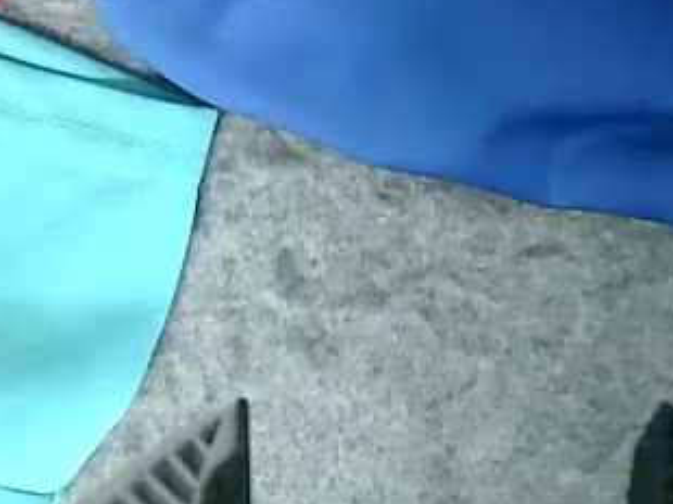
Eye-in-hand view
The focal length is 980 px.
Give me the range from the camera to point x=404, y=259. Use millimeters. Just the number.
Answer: 230
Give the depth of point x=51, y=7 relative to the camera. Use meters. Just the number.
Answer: 0.218
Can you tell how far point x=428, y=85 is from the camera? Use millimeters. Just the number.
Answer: 218
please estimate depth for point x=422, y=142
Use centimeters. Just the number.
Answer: 21.8
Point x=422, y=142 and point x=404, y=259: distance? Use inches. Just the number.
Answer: 1.1
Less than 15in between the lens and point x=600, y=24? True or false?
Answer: True.
